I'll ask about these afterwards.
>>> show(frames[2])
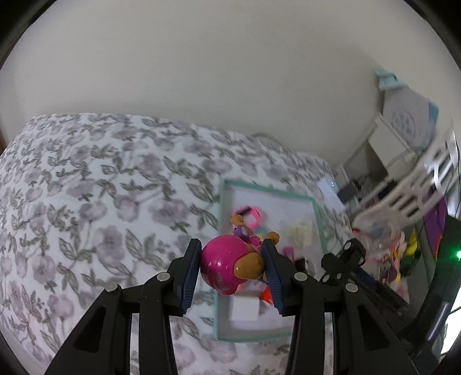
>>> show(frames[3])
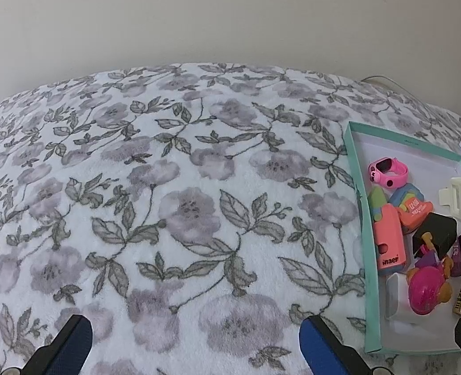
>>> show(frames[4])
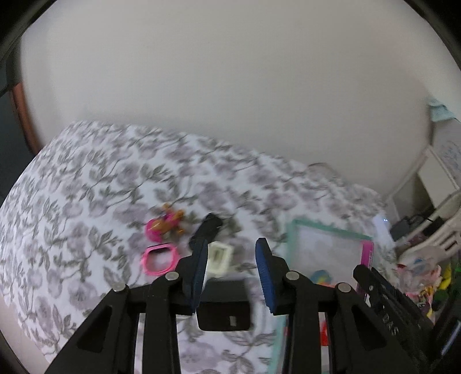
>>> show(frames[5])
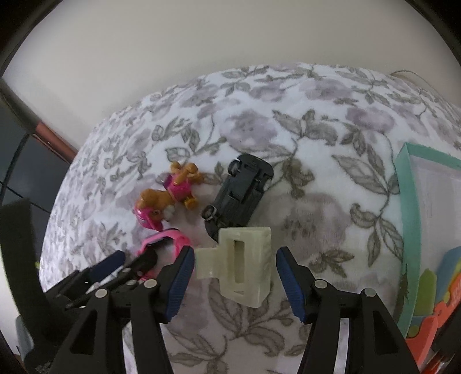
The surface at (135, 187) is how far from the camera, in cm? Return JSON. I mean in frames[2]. {"answer_cm": 32.0}
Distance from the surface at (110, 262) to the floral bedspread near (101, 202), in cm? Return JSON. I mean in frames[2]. {"answer_cm": 12.1}
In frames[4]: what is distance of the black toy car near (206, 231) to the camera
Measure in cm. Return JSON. {"answer_cm": 28.4}
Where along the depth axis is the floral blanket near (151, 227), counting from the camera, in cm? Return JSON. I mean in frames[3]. {"answer_cm": 27.9}
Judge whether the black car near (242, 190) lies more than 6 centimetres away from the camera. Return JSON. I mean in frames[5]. {"answer": true}
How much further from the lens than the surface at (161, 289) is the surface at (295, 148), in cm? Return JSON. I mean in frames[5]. {"answer_cm": 9.1}
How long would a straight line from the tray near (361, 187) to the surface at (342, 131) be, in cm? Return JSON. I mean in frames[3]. {"answer_cm": 13.2}
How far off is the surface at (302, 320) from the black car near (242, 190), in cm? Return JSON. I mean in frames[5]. {"answer_cm": 9.7}
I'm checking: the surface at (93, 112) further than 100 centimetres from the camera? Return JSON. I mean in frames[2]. {"answer": false}
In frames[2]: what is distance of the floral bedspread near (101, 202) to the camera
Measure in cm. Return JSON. {"answer_cm": 27.9}
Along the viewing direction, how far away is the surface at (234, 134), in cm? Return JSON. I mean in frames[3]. {"answer_cm": 37.7}
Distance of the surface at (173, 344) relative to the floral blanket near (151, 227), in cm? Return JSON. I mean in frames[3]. {"answer_cm": 12.6}
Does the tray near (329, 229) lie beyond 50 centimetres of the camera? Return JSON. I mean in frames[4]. {"answer": false}
